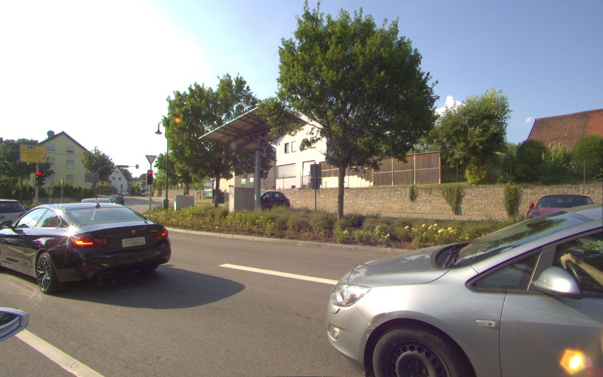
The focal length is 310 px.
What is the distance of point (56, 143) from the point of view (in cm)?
5849

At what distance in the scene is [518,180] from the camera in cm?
2005

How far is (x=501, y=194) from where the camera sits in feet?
62.4

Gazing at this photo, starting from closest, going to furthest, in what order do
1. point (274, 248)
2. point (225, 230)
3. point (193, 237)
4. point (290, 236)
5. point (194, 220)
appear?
point (274, 248) → point (290, 236) → point (193, 237) → point (225, 230) → point (194, 220)

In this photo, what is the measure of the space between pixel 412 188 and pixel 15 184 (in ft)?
194

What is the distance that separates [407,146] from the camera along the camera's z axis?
10.8 m

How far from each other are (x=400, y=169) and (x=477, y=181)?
21.6 feet

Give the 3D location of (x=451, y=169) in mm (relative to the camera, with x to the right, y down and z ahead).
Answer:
(12104, -1931, 24903)

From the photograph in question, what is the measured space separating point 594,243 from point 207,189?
51753 millimetres

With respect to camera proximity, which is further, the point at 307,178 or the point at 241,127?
the point at 307,178

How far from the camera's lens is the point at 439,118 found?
31.0 feet

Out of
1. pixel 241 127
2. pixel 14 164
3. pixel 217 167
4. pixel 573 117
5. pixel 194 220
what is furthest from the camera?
pixel 14 164

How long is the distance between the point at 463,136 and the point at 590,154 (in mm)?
6670

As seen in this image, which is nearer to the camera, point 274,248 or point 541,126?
point 274,248

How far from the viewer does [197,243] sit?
10.3 meters

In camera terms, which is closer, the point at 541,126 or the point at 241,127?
the point at 241,127

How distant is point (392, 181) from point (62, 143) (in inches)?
2489

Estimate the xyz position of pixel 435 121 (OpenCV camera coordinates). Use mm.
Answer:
(4150, -2177, 9588)

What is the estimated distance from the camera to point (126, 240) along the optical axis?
16.7 feet

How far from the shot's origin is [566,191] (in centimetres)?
1673

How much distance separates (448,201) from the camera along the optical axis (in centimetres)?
2131

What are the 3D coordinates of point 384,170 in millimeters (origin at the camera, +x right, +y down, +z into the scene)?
(7453, -2088, 27828)

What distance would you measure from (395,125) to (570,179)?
15398 millimetres
